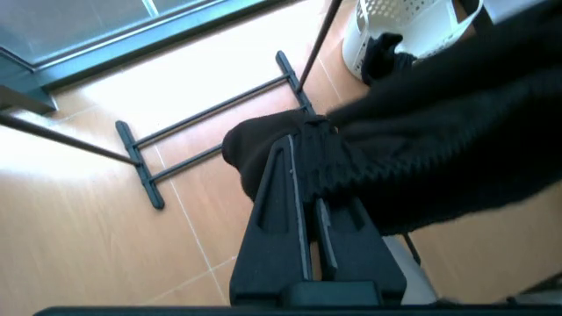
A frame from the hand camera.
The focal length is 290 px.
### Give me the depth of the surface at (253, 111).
1.28 m

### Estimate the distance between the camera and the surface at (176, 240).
1.18 m

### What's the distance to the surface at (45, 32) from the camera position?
1.05 m

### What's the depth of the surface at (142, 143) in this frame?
1.21 m

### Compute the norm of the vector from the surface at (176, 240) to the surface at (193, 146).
0.40 m

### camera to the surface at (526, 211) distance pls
1.33 m

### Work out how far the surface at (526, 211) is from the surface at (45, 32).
2.18 m

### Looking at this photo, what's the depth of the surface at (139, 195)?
1.19 m

